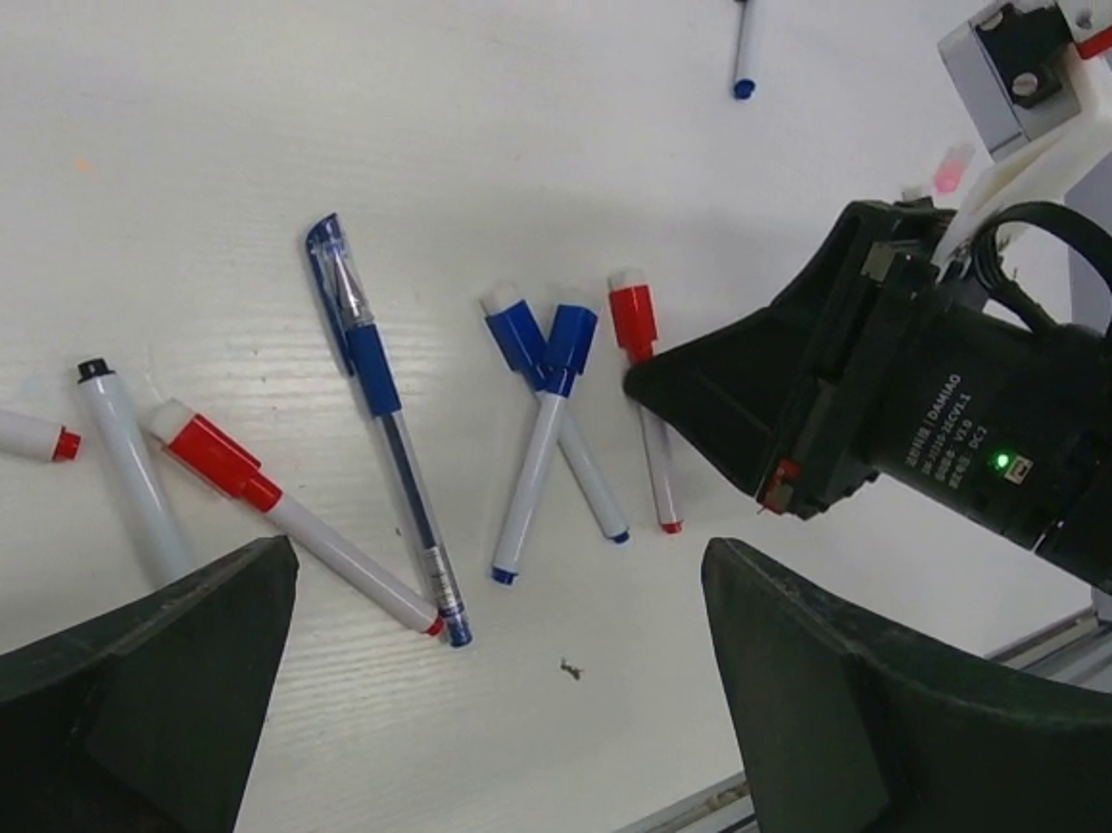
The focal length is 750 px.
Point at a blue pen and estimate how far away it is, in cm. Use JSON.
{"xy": [340, 288], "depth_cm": 23.8}
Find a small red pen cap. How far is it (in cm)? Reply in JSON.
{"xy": [630, 302], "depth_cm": 30.4}
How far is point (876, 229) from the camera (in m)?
0.212
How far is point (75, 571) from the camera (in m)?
0.199
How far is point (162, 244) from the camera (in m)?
0.214
